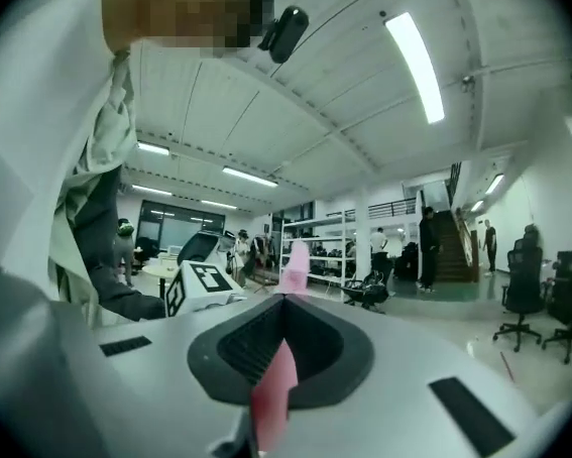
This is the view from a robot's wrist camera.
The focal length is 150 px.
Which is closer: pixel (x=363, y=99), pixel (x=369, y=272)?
Pixel (x=363, y=99).
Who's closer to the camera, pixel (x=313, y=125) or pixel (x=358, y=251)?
Pixel (x=313, y=125).
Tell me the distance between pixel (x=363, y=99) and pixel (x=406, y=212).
12.7 feet.
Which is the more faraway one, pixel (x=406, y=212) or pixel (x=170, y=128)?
Pixel (x=406, y=212).
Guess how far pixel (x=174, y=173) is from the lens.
10.8 feet.
